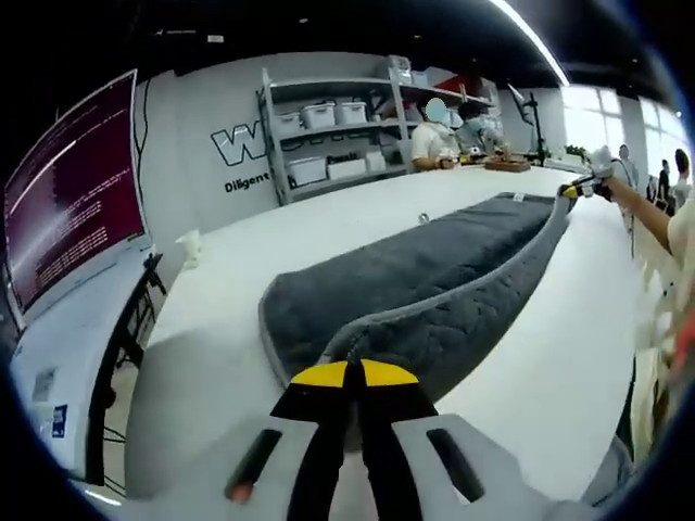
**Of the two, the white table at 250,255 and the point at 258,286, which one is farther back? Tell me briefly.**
The farther one is the white table at 250,255.

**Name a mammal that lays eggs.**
The platypus is a mammal that lays eggs.

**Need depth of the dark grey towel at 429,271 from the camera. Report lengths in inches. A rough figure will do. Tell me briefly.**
It's roughly 11 in from the lens.

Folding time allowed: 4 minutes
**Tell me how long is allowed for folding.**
The time allowed for folding is 4 minutes.

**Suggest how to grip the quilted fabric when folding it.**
Pinch it by its edges.

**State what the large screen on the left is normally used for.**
It is normally used to display information such as text or images.

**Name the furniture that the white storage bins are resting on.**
The metal shelves.

